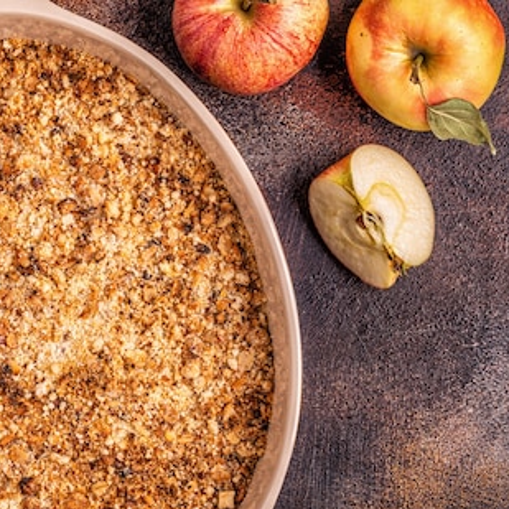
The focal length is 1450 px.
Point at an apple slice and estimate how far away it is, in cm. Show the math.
Pixel: (374, 214)
Edge pixels: (346, 157), (402, 272)
Apparent size = √((402 − 346)² + (272 − 157)²) = 128 px
Real size ≈ 6.3 cm
Depth = focal length × real size ÷ apparent size = 1450 × 6.3 ÷ 128 = 71.4 cm
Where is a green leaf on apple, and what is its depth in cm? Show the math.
Pixel: (460, 122)
Edge pixels: (427, 107), (494, 145)
Apparent size = √((494 − 427)² + (145 − 107)²) = 77 px
Real size ≈ 3.7 cm
Depth = focal length × real size ÷ apparent size = 1450 × 3.7 ÷ 77 = 69.7 cm
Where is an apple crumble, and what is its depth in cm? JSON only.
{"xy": [61, 312], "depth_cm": 70.4}
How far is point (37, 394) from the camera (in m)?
0.707
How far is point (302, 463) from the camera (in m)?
0.745
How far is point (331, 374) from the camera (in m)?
0.742
